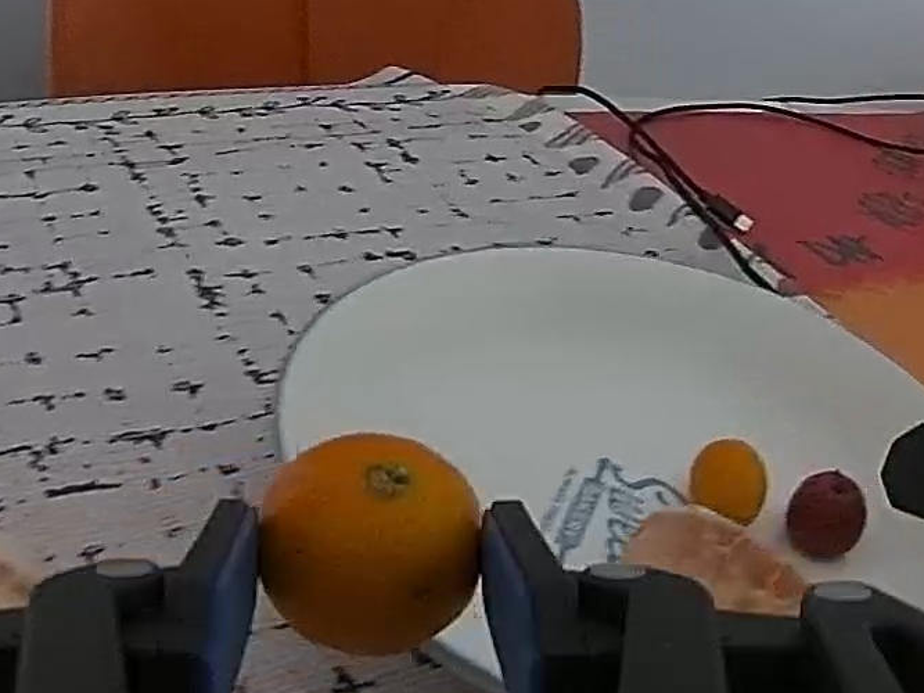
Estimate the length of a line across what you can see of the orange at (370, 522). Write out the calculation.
Physical span ≈ 3.0 cm
Edges: (370, 434), (370, 654)
Apparent span = 654 - 434 = 220 px
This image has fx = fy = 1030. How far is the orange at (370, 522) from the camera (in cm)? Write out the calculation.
Distance from the camera = focal length * physical span / apparent span = 1030 * 3.0 / 220 = 14.0 cm
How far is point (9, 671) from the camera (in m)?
0.089
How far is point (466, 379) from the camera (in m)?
0.309
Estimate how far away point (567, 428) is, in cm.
31.0
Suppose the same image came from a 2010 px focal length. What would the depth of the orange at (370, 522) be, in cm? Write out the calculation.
Distance from the camera = focal length * physical span / apparent span = 2010 * 3.0 / 220 = 27.4 cm
